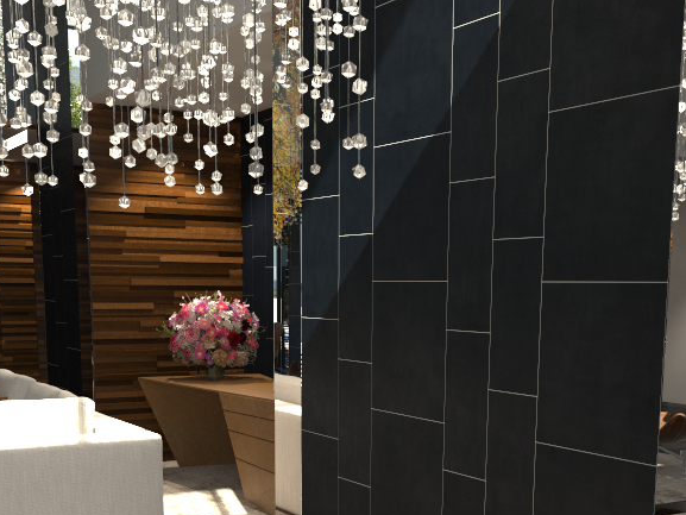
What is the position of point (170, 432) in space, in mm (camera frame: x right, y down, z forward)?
(-1371, 1374, 8067)

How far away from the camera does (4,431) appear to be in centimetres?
512

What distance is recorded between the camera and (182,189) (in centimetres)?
854

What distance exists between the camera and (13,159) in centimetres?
1199

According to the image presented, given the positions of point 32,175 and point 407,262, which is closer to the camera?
point 407,262

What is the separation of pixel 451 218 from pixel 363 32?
104 centimetres

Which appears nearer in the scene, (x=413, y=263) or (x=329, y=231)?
(x=413, y=263)

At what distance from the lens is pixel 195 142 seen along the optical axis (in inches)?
339

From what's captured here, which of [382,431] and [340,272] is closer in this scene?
[382,431]

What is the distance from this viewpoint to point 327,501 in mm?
4845

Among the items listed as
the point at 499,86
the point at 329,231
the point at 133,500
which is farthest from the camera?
the point at 133,500

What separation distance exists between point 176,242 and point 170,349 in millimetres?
1060

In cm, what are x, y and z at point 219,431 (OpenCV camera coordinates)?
(-100, 139, 822)

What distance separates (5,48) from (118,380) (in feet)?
10.0

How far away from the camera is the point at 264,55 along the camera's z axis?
21.3ft

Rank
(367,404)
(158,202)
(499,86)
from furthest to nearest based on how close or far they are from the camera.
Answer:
(158,202) > (367,404) > (499,86)

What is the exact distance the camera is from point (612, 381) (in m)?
3.26

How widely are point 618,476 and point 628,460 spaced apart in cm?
7

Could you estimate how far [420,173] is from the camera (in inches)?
167

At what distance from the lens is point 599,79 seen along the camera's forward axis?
3.39 meters

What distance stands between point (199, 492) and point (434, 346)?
3.51 meters

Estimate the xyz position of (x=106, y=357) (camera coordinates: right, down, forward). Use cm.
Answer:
(-187, 79, 816)

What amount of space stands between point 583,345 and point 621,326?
0.18m
